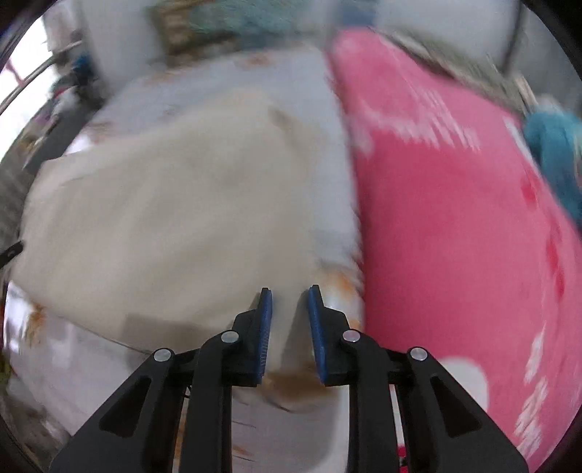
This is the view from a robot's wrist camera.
From where the picture was taken, the spot at pixel (218,124) is about 0.219 m away.
Seen from the camera, of the spot at pixel (267,406) and the spot at pixel (214,346) the further one is the spot at pixel (267,406).
In camera coordinates, the spot at pixel (411,231) has a depth of 0.142 m.
